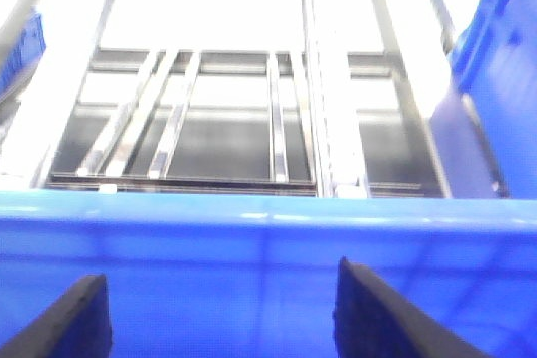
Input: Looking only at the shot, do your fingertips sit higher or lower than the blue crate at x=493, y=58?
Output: Lower
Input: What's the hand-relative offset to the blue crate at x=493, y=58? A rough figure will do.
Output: Right 23 cm / up 1 cm / forward 33 cm
